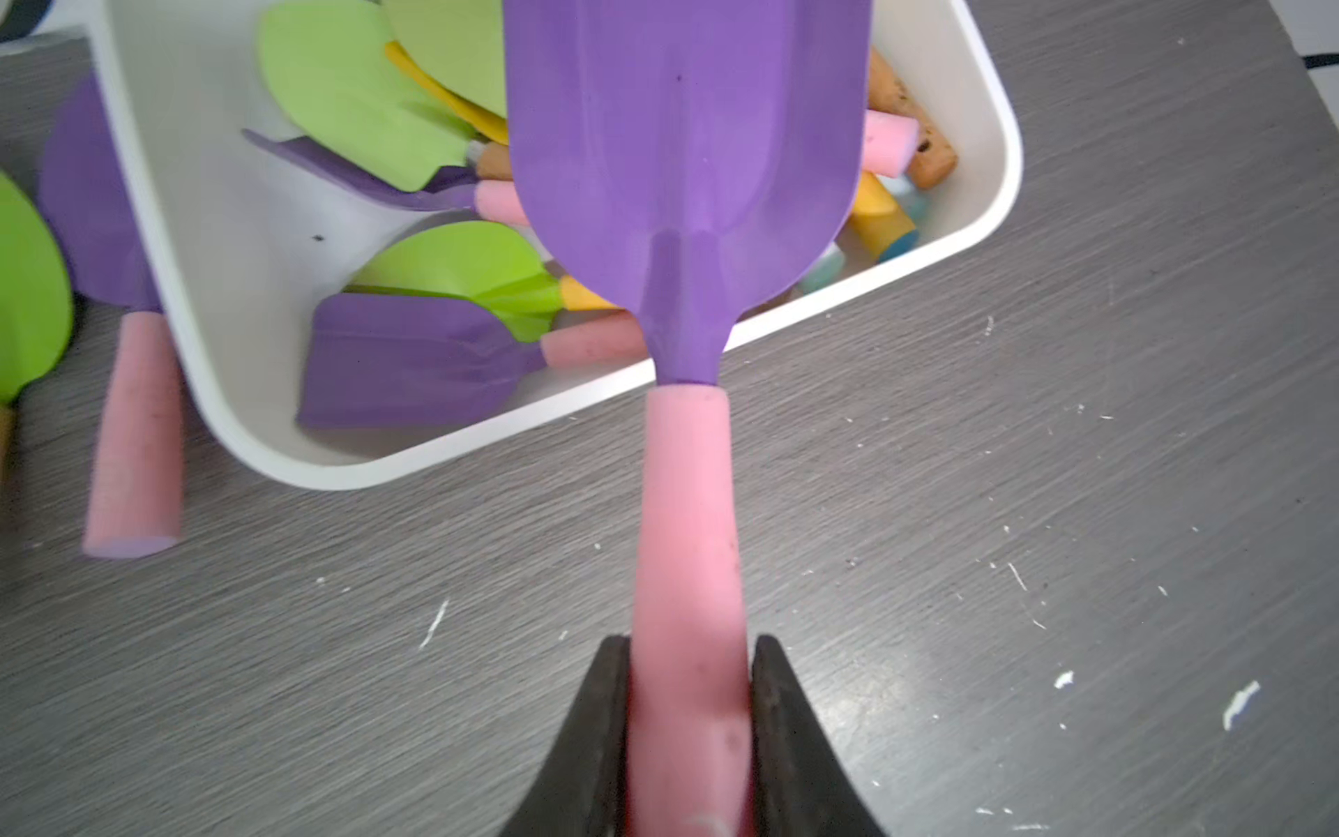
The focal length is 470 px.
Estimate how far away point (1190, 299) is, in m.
0.304
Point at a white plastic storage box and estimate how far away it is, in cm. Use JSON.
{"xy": [258, 239], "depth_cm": 21.0}
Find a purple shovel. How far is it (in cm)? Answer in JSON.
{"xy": [685, 111], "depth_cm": 10.5}
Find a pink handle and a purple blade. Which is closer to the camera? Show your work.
Pink handle: at (690, 730), depth ≈ 6.2 cm
Purple blade: at (411, 361), depth ≈ 21.5 cm
Comparison: 6.2 < 21.5
Closer: pink handle
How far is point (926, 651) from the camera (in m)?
0.253
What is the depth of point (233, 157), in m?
0.213
